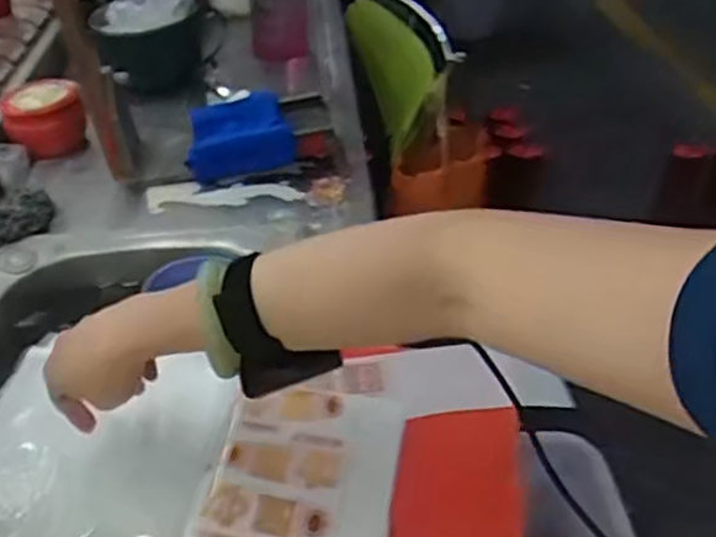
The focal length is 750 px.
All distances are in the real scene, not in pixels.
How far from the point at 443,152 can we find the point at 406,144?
0.179ft

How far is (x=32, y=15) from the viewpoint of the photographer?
132.4 centimetres

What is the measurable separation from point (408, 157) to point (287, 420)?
0.56m

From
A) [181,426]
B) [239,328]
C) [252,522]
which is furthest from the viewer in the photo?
[181,426]

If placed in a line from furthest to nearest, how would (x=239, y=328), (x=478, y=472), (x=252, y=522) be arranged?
(x=478, y=472) > (x=252, y=522) > (x=239, y=328)

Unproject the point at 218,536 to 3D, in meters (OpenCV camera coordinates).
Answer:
(-0.092, 0.177, 0.485)

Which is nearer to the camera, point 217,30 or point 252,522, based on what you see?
point 252,522

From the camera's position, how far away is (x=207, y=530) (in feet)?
1.60

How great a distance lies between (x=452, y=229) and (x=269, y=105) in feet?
1.99

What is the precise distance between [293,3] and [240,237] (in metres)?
0.54

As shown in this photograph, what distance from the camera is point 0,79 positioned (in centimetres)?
110.6

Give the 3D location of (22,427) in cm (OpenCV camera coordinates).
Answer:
(-28.9, 13.8, 61.9)

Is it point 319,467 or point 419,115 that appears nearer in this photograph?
point 319,467

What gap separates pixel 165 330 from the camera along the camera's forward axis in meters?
0.47

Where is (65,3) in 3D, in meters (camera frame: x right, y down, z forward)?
(-0.297, -0.270, 0.752)

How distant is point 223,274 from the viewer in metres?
0.46

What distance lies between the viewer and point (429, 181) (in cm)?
106.8

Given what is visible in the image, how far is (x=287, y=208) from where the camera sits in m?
0.85

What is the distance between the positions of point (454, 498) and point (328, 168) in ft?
1.65

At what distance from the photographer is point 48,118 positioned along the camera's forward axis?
910mm

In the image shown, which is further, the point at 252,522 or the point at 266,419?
the point at 266,419

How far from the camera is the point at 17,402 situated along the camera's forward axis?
2.096ft

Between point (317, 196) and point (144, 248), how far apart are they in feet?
0.68
